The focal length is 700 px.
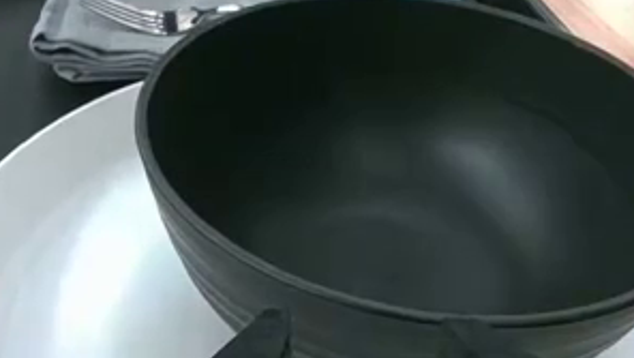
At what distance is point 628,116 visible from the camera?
0.207 meters

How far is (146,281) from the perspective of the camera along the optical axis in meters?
0.237

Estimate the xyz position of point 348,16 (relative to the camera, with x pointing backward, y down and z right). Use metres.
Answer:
(-0.234, -0.054, 0.010)

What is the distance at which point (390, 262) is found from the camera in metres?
0.227

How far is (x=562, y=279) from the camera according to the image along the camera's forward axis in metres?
0.206

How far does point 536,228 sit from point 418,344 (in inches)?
4.03

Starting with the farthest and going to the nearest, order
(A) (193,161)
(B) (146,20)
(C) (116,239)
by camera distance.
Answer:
(B) (146,20) → (C) (116,239) → (A) (193,161)

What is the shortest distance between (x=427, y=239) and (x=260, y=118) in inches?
2.71

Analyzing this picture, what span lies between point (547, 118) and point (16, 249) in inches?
7.17

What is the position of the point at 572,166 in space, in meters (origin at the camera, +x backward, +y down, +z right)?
(-0.222, -0.004, 0.081)

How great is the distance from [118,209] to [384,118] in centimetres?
10.5

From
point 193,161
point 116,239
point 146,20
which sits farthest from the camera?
point 146,20

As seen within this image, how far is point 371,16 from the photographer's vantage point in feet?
0.772

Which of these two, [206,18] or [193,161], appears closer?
[193,161]

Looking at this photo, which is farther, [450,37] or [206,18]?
[206,18]

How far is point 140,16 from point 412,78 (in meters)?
0.184

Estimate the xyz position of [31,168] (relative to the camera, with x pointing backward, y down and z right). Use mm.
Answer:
(-253, -4, -105)

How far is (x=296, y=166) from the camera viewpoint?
239 millimetres

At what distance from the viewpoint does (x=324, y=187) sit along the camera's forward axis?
0.242 metres

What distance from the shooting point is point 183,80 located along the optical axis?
197mm

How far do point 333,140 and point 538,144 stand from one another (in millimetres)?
69

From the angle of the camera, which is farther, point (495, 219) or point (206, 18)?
point (206, 18)

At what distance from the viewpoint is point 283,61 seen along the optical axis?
0.229 m
